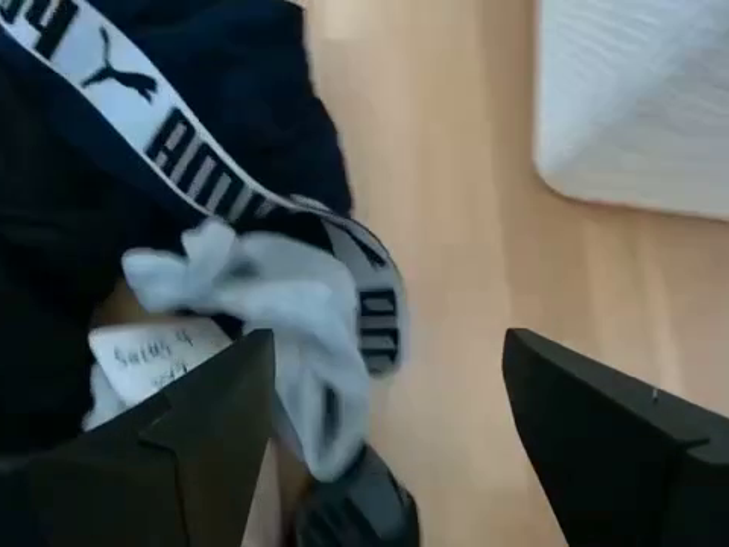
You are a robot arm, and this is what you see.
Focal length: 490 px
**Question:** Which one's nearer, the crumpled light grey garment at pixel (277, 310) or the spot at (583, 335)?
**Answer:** crumpled light grey garment at pixel (277, 310)

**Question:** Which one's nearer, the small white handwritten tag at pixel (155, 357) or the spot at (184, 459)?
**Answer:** spot at (184, 459)

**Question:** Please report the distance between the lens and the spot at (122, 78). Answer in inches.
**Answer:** 7

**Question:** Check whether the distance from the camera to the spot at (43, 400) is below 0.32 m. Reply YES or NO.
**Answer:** YES

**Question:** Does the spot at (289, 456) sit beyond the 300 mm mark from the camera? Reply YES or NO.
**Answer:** NO

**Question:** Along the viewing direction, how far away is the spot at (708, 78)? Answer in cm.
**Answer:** 15

